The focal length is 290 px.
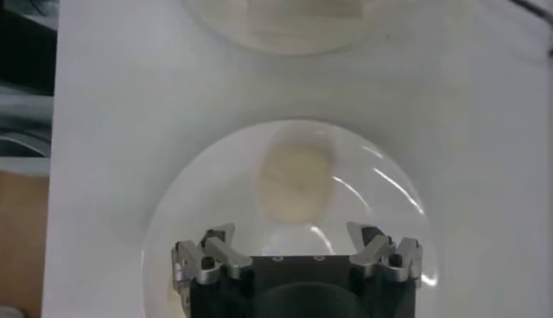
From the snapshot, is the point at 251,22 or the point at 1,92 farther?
the point at 1,92

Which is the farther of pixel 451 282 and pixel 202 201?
pixel 451 282

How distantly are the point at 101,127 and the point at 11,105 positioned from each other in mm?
669

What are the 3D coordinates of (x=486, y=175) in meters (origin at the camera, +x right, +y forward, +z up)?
(0.265, 0.359, -0.015)

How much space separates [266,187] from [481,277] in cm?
30.0

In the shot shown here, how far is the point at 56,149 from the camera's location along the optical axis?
0.994 feet

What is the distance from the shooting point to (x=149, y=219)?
0.310 m

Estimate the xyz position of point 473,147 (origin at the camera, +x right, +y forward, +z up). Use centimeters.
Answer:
(24.8, 35.8, 2.2)

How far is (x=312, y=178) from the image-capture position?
0.321 m

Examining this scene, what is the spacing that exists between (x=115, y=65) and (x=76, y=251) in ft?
0.673

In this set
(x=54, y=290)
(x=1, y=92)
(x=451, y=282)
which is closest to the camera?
(x=54, y=290)

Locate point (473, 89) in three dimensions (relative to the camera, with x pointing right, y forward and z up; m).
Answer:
(0.248, 0.360, 0.095)

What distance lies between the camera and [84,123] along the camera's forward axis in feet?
1.005

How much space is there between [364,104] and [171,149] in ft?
0.756

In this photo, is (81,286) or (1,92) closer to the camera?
(81,286)

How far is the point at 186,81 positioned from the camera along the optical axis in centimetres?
31.9

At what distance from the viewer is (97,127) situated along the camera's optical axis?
1.009 feet

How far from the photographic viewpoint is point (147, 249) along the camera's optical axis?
296 mm

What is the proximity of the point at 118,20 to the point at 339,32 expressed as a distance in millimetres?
252

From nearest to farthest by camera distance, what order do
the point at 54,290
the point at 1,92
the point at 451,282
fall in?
the point at 54,290
the point at 451,282
the point at 1,92

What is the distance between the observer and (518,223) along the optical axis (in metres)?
0.364

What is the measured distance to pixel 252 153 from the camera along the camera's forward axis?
308mm

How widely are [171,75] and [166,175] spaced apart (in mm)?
112
